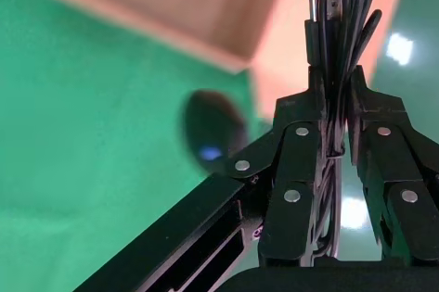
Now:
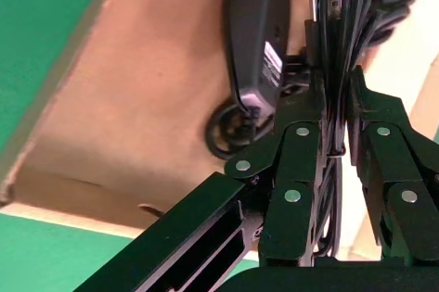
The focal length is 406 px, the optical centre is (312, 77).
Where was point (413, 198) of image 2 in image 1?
on the gripper
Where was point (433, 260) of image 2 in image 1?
on the gripper
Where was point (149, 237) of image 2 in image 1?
on the gripper
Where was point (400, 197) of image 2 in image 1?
on the gripper
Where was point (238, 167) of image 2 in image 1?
on the gripper
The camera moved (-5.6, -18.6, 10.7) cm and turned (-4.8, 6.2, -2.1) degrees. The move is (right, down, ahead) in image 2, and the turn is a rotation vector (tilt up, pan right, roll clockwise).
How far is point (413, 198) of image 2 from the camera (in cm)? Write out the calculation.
Same point in image 1: it moves with the camera, so can't triangulate
Estimated depth ~ 8.7 cm
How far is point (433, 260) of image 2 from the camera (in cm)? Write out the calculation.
Same point in image 1: it moves with the camera, so can't triangulate
Estimated depth ~ 7.2 cm
